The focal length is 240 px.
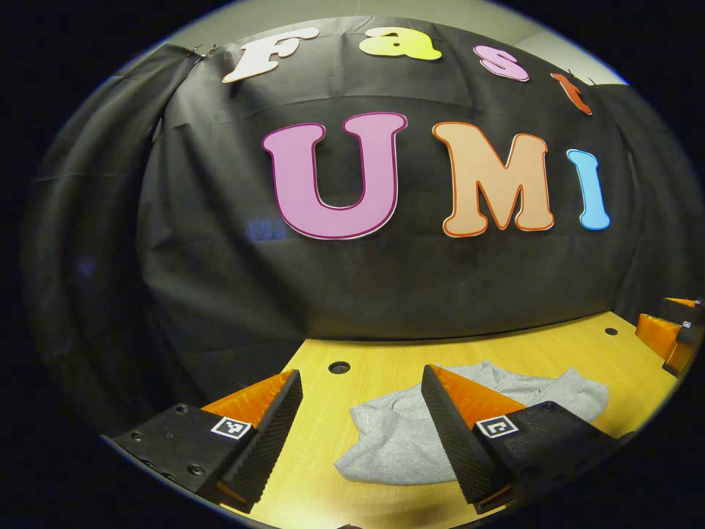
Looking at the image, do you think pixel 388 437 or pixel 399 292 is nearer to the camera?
pixel 388 437

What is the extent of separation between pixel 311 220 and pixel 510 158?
1.595 ft

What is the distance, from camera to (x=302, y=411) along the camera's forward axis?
1.272 feet

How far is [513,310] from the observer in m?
0.509

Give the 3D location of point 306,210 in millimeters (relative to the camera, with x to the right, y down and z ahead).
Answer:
(-97, -129, 478)

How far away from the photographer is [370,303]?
0.540m

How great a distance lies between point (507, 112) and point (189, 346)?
1.105 meters

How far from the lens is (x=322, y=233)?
0.489 m

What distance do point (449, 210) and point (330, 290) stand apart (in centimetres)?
33.1

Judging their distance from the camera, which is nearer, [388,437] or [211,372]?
[388,437]

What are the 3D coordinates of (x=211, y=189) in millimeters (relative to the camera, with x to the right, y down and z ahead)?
(-352, -211, 485)

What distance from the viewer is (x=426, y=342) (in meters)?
0.610

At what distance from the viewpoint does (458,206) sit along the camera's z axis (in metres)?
0.443

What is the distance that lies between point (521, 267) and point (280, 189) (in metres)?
0.603

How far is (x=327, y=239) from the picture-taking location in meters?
0.498

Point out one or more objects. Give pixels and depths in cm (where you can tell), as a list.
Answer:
- grey sweatshirt (400, 441): 26.8 cm
- yellow wooden table (327, 455)

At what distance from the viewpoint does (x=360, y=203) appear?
45.9 cm

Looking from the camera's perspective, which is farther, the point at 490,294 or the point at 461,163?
the point at 490,294
